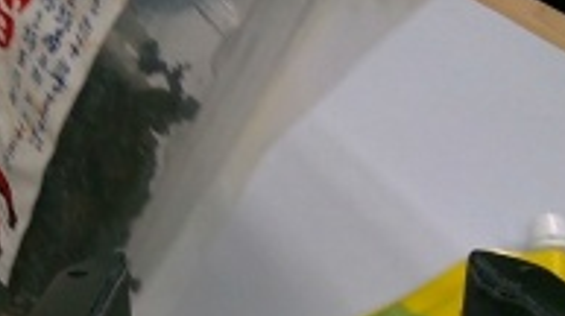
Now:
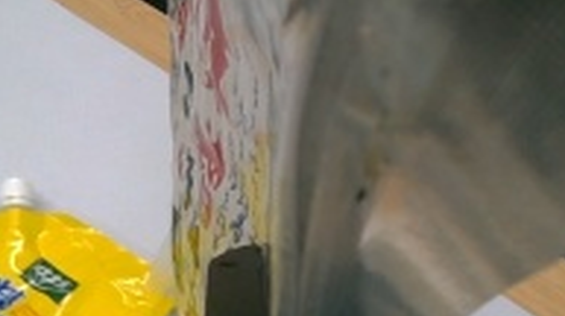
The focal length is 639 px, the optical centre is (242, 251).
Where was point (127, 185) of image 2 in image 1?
out of view
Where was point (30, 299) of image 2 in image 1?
out of view
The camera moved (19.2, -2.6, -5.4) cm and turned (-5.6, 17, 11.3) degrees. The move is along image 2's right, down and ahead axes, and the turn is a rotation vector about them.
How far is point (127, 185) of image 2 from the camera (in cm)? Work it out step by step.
Match in image 1: out of view, so can't triangulate
Depth ≈ 43.8 cm
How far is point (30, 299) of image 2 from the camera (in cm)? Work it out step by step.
Match in image 1: out of view, so can't triangulate
Depth ≈ 36.7 cm
